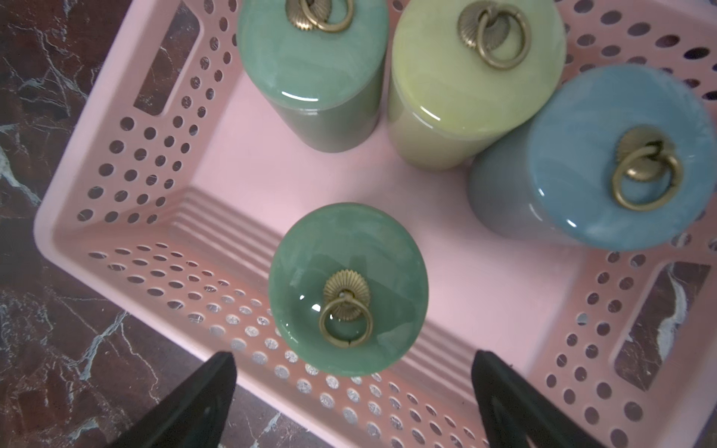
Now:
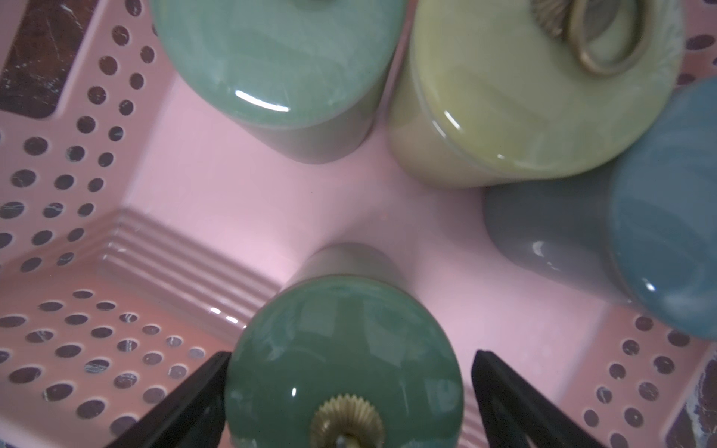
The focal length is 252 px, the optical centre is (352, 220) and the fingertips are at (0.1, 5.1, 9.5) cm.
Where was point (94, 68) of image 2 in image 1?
[187, 84]
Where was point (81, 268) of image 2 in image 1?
[160, 229]
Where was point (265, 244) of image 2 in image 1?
[292, 213]
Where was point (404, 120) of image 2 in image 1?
[396, 116]
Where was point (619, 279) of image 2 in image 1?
[551, 219]
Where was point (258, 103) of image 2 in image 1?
[295, 98]
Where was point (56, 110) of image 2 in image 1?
[163, 110]
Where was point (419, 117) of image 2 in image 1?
[404, 111]
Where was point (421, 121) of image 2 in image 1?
[405, 114]
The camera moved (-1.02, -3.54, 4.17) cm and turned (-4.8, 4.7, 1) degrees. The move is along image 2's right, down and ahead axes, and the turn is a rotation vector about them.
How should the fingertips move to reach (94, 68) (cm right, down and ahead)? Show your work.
In image 1: (187, 84)
Lens distortion: small
Corrected for the turn = (187, 84) rotated by (4.8, -4.7, -1) degrees = (143, 49)
Shift in x = 143 − 94 = 49 px
Pixels from centre = 143 − 352 = -209 px
Depth = (focal length × move right − pixels from centre × move ahead) / shift = (252 × (-1.02) − (-209) × 4.17) / 49 = (-257.04 − (-871.53)) / 49 = 614.49 / 49 = 12.5 cm
Right of the camera ≈ -12.8 cm
Down from the camera ≈ -7.0 cm
Offset = (right, down, depth) − fingertips = (-12.8, -7.0, 12.5) − (0.1, 5.1, 9.5) = (-12.9, -12.1, 3.0) cm
Between the fingers? no
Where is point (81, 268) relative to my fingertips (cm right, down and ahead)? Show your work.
In image 1: (160, 229)
Lens distortion: small
Corrected for the turn = (160, 229) rotated by (4.8, -4.7, -1) degrees = (125, 212)
Shift in y = 212 − 268 = -56 px
Pixels from centre = 212 − 220 = -8 px
Depth = (focal length × move down − pixels from centre × move ahead) / shift = (252 × (-3.54) − (-8) × 4.17) / (-56) = (-892.08 − (-33.36)) / (-56) = -858.72 / (-56) = 15.3 cm
Right of the camera = (x − centre x) × depth / focal length = (81 − 352) × 15.3 / 252 = -16.5 cm
Down from the camera = (y − centre y) × depth / focal length = (268 − 220) × 15.3 / 252 = 2.9 cm
Offset = (right, down, depth) − fingertips = (-16.5, 2.9, 15.3) − (0.1, 5.1, 9.5) = (-16.6, -2.2, 5.8) cm
Between the fingers? no
